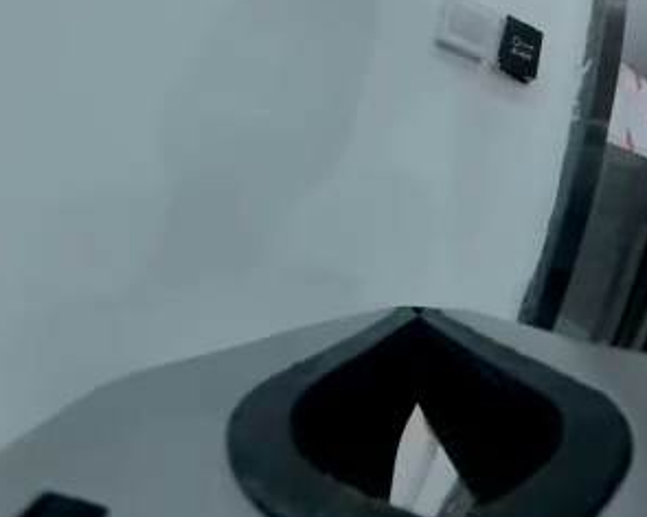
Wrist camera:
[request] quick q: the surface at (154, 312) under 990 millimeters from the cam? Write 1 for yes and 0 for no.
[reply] 1
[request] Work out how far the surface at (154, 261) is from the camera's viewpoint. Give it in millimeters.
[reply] 422 millimeters
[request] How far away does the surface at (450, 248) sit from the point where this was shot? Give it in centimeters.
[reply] 49.3 centimeters
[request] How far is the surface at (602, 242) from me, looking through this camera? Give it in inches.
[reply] 32.7 inches
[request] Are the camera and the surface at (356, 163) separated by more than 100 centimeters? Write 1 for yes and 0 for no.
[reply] 0
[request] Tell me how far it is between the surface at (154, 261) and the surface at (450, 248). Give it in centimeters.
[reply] 41.1 centimeters
